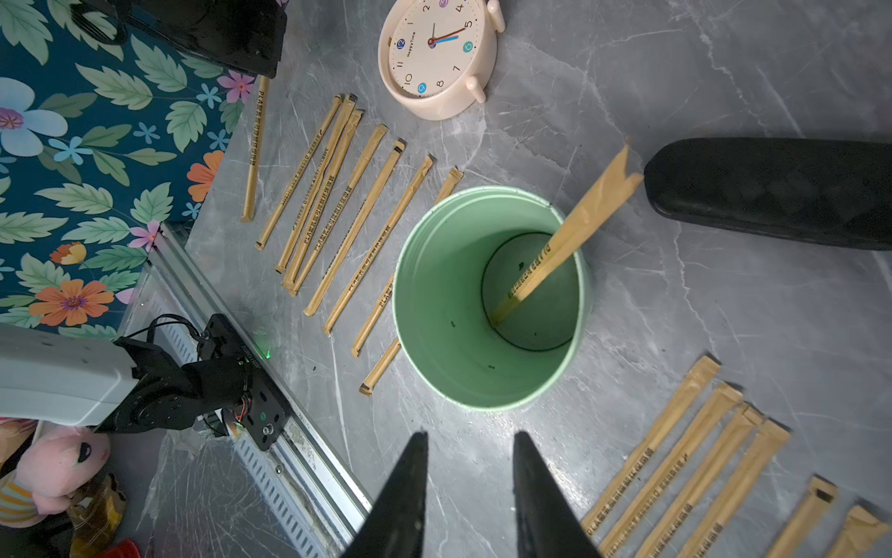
Measured against the black oblong case at pixel x=772, y=194, does the mint-green storage container at pixel x=435, y=315 sit left or right in the frame? Format: JSON
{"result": "left"}
Left or right: which way does the black oblong case at pixel x=772, y=194 travel to reach the pinkish round clock at pixel x=435, y=52 in this shot? Format: JSON
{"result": "left"}
To put the pinkish round clock at pixel x=435, y=52 at the black oblong case at pixel x=772, y=194, which way in the frame must it move? Answer with up or down. Format: JSON
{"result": "down"}
Thinking about the black oblong case at pixel x=772, y=194, would the pinkish round clock at pixel x=435, y=52 need to go farther away from the camera or closer to the camera to end up in the same spot? Format: JSON
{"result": "closer"}
To get the pinkish round clock at pixel x=435, y=52 to the mint-green storage container at pixel x=435, y=315, which way does it have to go in the frame: down or up? Format: JSON
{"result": "down"}
With respect to the mint-green storage container at pixel x=435, y=315, where is the pinkish round clock at pixel x=435, y=52 in depth from the camera: farther or closer? Format: JSON
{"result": "farther"}
